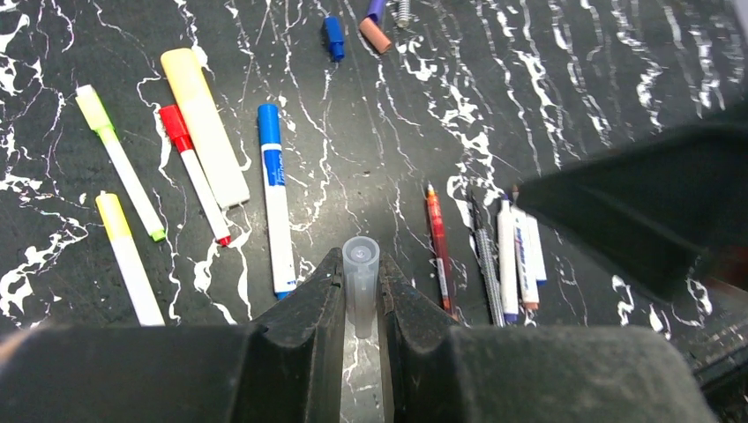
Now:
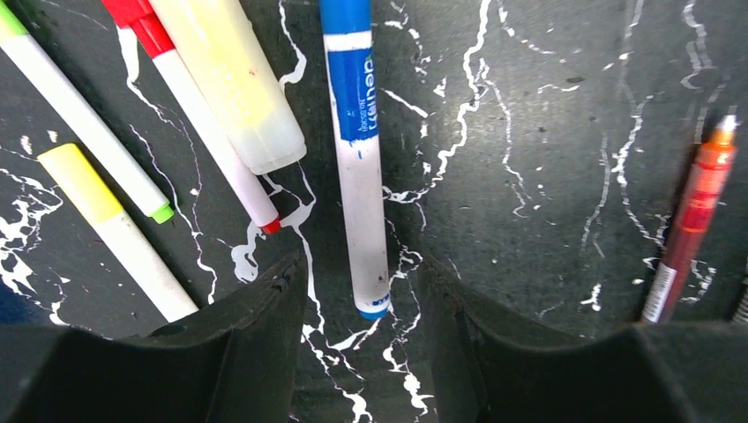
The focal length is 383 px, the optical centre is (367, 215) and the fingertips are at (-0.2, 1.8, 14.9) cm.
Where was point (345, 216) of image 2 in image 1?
[269, 234]
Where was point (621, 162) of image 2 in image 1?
[398, 208]
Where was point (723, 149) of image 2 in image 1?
[432, 196]
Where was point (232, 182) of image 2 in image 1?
[208, 214]
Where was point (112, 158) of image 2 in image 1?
[141, 201]
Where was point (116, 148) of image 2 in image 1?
[145, 196]
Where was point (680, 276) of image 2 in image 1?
[446, 263]
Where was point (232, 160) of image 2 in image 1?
[211, 201]
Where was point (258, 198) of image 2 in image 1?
[221, 223]
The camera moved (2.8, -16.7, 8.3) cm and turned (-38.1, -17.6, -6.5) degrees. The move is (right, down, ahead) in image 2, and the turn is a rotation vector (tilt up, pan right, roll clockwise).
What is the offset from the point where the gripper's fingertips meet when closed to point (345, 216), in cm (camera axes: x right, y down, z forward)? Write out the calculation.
Same point in image 1: (269, 234)
Lens distortion: small
With the camera's turn undone = (269, 234) rotated by (38.1, 17.6, 6.5) degrees = (400, -60)
Disparity in y = -60 - 216 = -276 px
Pixels from centre = -60 - 215 = -275 px
Depth = (focal length · move down - pixels from centre · move ahead) / disparity = (383 · (-16.7) - (-275) · 8.3) / (-276) = (-6396.1 - (-2282.5)) / (-276) = -4113.6 / (-276) = 14.9 cm
Right of the camera = (x - centre x) · depth / focal length = (345 - 367) · 14.9 / 383 = -0.9 cm
Down from the camera = (y - centre y) · depth / focal length = (216 - 215) · 14.9 / 383 = 0.0 cm
From the fingertips = (right, down, depth) - fingertips = (-0.9, 0.0, 14.9) - (-0.2, 1.8, 14.9) = (-0.7, -1.8, 0.0) cm
Between the fingers? maybe
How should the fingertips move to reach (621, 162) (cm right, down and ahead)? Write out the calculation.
Same point in image 1: (398, 208)
Lens distortion: small
With the camera's turn undone = (398, 208) rotated by (38.1, 17.6, 6.5) degrees = (578, -101)
Disparity in y = -101 - 162 = -263 px
Pixels from centre = -101 - 215 = -316 px
Depth = (focal length · move down - pixels from centre · move ahead) / disparity = (383 · (-16.7) - (-316) · 8.3) / (-263) = (-6396.1 - (-2622.8)) / (-263) = -3773.3 / (-263) = 14.3 cm
Right of the camera = (x - centre x) · depth / focal length = (621 - 367) · 14.3 / 383 = 9.5 cm
Down from the camera = (y - centre y) · depth / focal length = (162 - 215) · 14.3 / 383 = -2.0 cm
From the fingertips = (right, down, depth) - fingertips = (9.5, -2.0, 14.3) - (-0.2, 1.8, 14.9) = (9.7, -3.8, -0.6) cm
Between the fingers? no
